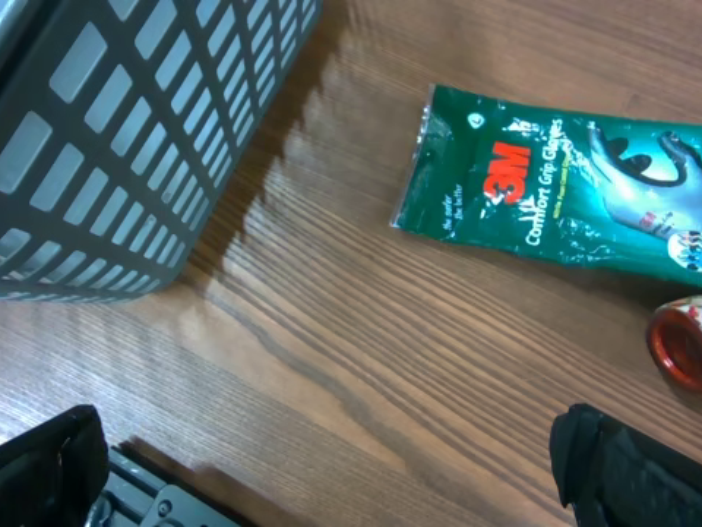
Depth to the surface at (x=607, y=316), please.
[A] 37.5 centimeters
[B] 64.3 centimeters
[A] 37.5 centimeters
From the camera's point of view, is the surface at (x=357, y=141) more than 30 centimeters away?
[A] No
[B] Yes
[B] Yes
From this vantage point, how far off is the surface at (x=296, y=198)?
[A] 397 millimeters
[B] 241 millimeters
[A] 397 millimeters
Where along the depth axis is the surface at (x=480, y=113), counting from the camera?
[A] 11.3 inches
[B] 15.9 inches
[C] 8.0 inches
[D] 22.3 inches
[B] 15.9 inches
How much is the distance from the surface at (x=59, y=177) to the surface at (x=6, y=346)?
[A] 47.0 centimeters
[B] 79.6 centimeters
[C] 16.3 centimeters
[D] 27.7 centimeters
[D] 27.7 centimeters
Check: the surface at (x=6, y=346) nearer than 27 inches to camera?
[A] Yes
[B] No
[A] Yes
